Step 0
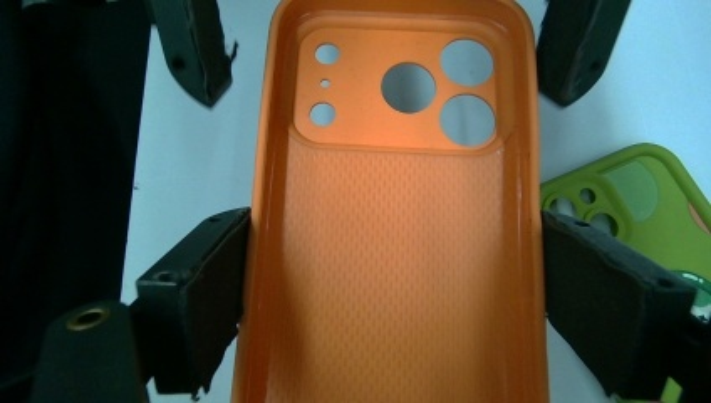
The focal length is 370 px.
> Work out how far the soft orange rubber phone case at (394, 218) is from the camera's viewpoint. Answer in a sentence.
The soft orange rubber phone case at (394, 218) sits about 8.9 cm away.
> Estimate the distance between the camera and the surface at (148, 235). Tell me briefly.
Estimated at 16.8 cm.
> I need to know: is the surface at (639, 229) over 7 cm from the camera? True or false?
true
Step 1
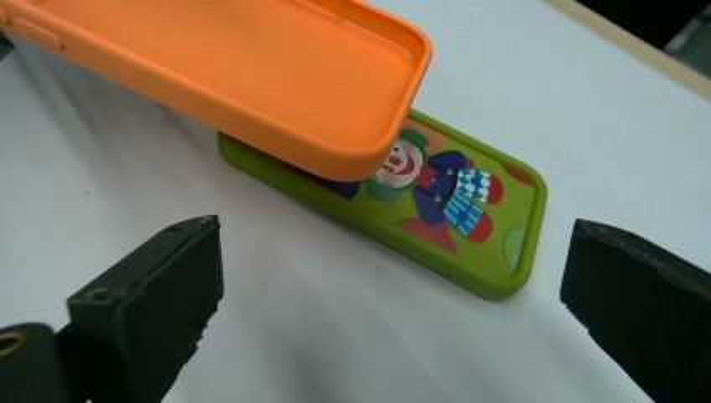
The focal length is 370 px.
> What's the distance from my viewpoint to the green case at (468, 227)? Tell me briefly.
Maybe 15.8 cm.
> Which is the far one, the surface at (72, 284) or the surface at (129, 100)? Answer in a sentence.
The surface at (129, 100) is further away.
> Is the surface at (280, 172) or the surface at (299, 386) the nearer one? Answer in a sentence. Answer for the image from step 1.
The surface at (299, 386) is closer to the camera.
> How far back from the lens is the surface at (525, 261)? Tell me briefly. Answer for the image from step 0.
Around 8.4 cm.
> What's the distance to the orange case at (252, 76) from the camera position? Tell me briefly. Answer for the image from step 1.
Roughly 11.2 cm from the viewpoint.
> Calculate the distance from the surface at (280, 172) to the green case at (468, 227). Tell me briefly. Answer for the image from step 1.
Straight line: 8.4 cm.
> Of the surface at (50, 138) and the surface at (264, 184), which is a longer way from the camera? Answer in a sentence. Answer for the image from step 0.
My answer is the surface at (50, 138).
